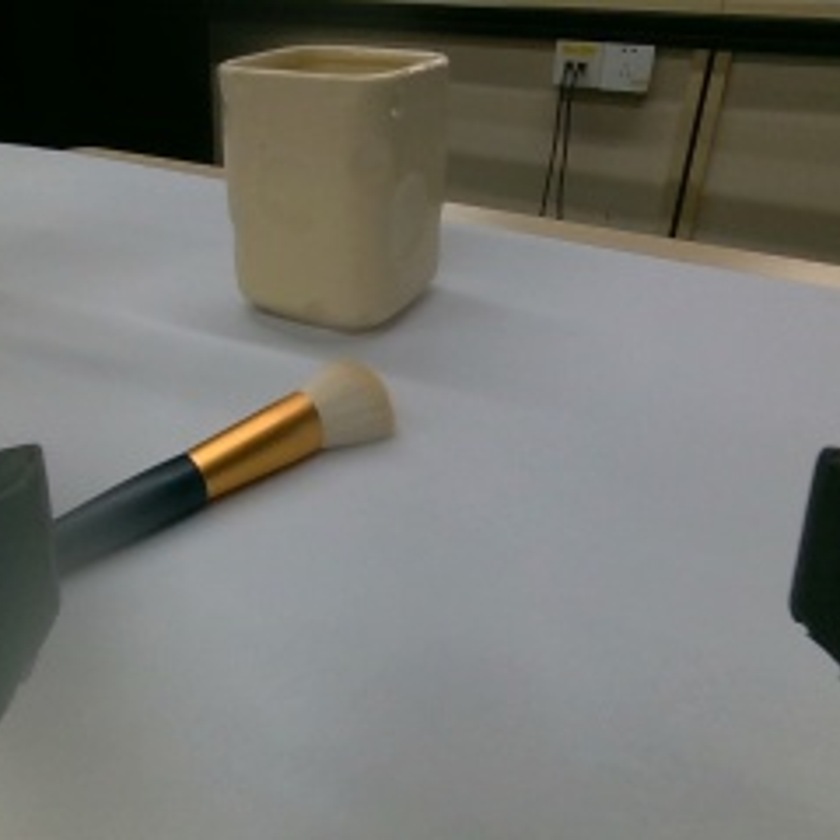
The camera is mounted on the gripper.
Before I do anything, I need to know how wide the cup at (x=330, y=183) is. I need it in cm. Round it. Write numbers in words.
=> Ten centimetres
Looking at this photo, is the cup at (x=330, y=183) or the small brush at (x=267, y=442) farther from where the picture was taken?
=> The cup
